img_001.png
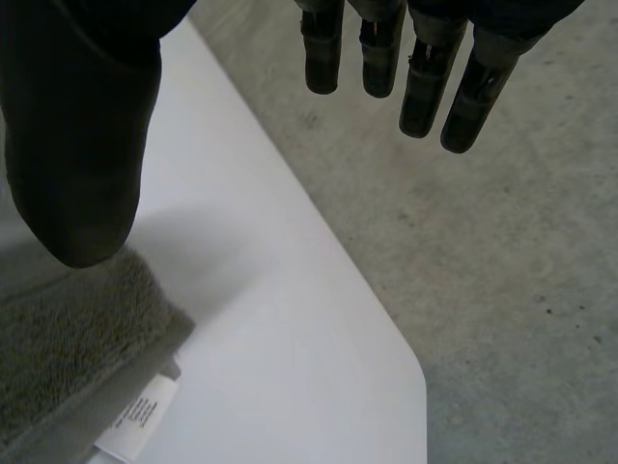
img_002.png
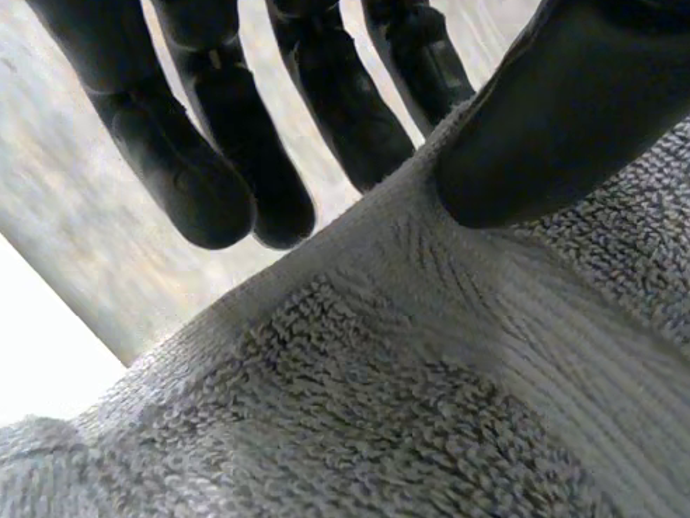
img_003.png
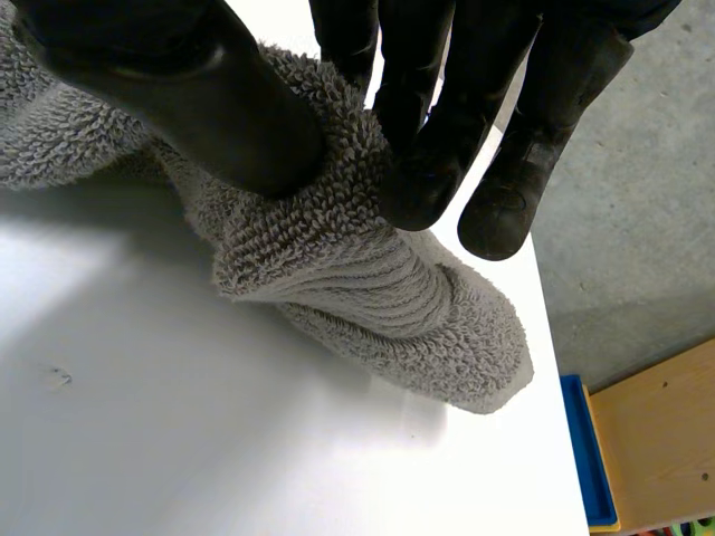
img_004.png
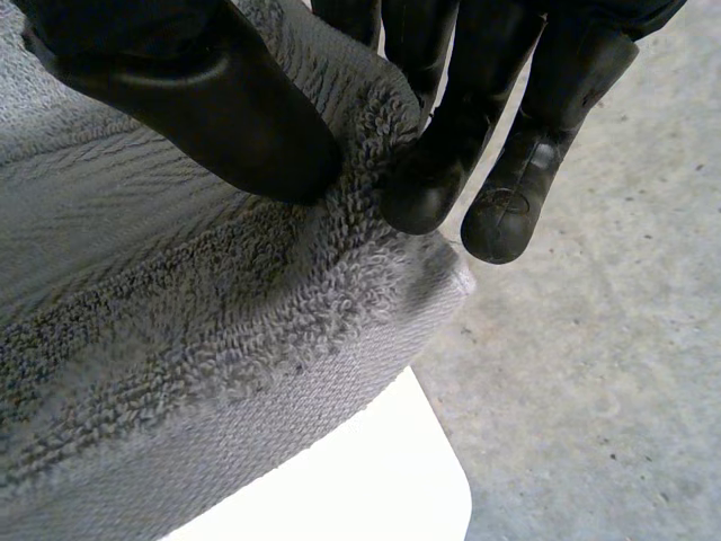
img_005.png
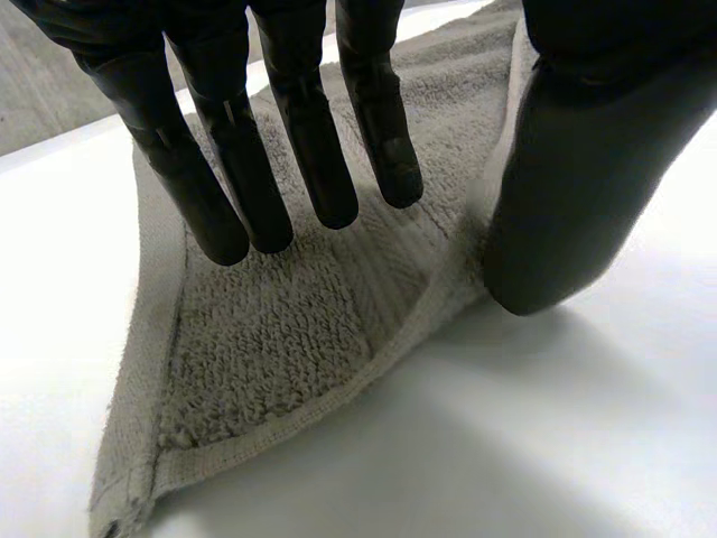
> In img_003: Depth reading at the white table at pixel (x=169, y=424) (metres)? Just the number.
0.151
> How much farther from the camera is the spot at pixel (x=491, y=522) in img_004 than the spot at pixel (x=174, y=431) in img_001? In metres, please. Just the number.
0.472
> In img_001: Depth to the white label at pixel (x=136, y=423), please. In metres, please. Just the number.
0.202
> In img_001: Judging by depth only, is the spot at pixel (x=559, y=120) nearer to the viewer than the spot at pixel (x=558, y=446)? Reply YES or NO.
YES
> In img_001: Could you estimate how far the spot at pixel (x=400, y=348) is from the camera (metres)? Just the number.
0.587
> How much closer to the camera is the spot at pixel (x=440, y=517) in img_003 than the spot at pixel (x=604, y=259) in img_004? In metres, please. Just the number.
0.359
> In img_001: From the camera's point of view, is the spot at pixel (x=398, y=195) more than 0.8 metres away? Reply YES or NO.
NO
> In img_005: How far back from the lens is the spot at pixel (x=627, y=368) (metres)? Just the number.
0.101
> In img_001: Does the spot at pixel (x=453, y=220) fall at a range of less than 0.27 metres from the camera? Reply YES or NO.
NO
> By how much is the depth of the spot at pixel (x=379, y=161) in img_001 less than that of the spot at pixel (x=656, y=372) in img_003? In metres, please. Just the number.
0.310
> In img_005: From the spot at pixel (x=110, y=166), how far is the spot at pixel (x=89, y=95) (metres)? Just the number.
0.309
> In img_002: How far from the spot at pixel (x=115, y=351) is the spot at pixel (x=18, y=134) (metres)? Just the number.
0.259
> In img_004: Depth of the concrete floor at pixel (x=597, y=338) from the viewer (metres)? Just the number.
0.581
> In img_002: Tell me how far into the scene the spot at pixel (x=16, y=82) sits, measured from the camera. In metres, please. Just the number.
0.574
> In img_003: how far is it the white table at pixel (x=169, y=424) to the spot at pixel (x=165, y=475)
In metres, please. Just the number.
0.016
